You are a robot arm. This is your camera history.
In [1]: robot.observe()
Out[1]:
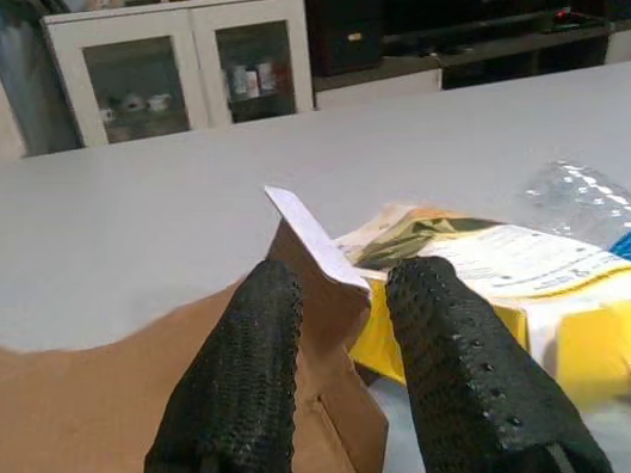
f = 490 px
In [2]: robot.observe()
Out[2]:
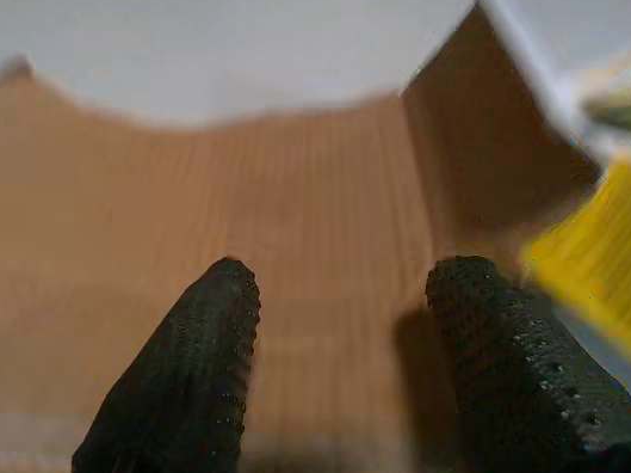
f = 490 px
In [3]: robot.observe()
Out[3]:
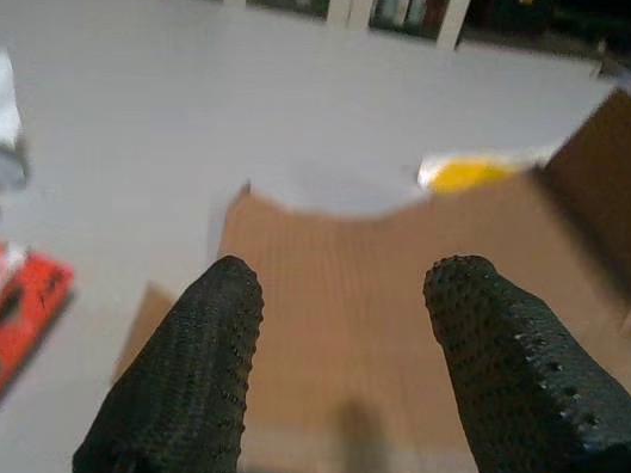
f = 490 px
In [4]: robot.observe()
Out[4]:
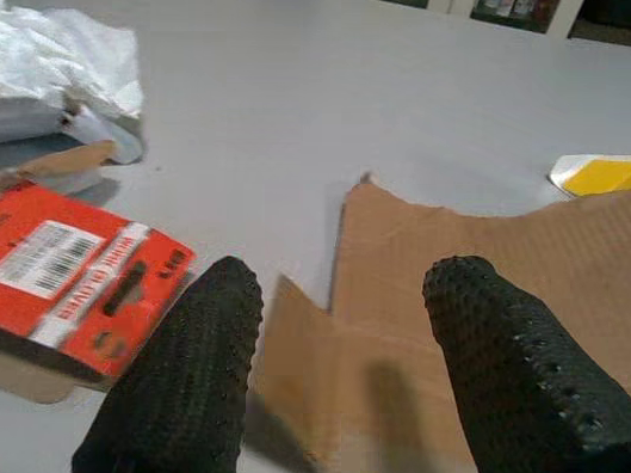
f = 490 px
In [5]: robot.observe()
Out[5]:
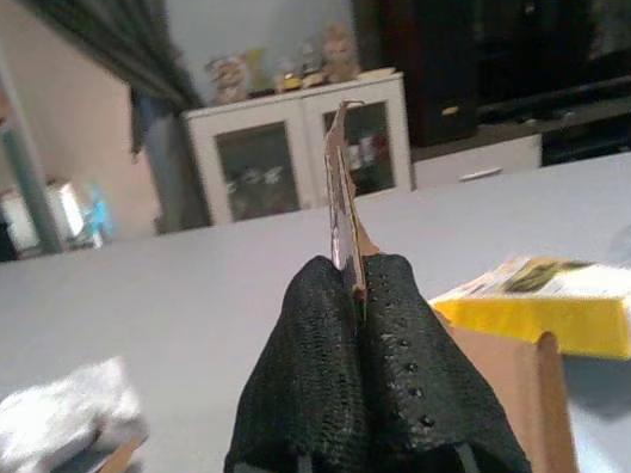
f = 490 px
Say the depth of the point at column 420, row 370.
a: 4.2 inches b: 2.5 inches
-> b
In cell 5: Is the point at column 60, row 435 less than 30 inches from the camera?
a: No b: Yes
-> b
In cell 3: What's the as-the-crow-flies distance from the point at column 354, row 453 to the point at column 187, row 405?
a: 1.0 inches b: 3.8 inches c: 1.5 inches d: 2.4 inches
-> b
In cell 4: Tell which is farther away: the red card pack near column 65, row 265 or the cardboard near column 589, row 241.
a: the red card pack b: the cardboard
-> b
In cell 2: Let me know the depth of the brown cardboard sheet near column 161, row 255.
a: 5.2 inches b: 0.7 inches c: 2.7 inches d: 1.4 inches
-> a
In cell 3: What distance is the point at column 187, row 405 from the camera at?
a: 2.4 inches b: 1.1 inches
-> a
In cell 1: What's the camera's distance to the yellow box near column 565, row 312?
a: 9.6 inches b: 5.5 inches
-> b
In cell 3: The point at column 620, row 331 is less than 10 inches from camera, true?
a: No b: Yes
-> b
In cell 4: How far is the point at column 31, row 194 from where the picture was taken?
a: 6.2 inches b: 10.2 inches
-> a
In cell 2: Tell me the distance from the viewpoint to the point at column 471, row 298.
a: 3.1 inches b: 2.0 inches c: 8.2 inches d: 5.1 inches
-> a
